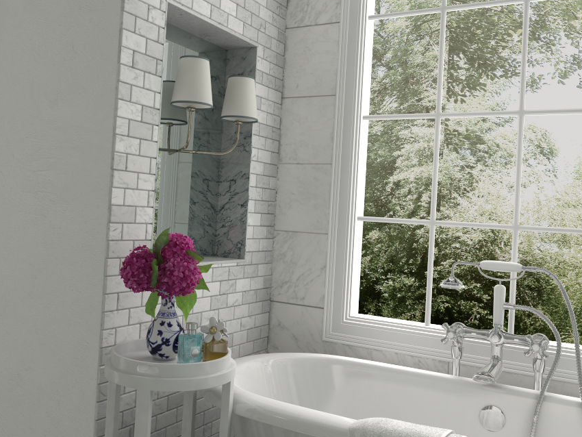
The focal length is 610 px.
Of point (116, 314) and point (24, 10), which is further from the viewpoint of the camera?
point (24, 10)

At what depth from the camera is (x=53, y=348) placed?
2.40 m

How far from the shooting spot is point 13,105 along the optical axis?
101 inches

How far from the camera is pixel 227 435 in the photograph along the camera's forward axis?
2.08m

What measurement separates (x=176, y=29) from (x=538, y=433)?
231cm

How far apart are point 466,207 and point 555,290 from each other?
4.74ft

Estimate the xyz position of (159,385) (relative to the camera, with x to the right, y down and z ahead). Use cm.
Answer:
(-41, 52, 191)

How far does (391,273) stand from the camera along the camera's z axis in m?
8.33

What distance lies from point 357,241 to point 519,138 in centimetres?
93

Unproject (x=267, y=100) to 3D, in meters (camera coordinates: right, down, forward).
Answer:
(-0.13, -0.63, 3.19)

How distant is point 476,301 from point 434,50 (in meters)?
3.36

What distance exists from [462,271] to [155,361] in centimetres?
635

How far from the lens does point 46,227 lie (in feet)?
8.02

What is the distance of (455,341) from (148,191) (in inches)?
55.9

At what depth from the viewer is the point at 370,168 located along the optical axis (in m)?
8.52

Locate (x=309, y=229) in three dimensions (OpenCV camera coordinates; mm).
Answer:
(100, 59, 3221)

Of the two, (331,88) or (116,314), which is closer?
(116,314)

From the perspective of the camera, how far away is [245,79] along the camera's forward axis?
9.38 feet

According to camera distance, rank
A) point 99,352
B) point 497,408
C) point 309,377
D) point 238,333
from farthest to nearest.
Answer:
point 238,333 → point 309,377 → point 497,408 → point 99,352

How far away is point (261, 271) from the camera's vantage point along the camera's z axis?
10.6 feet

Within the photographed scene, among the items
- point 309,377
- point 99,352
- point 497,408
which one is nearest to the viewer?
point 99,352

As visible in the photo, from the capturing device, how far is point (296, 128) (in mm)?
3275

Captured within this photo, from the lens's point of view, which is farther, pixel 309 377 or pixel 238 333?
pixel 238 333
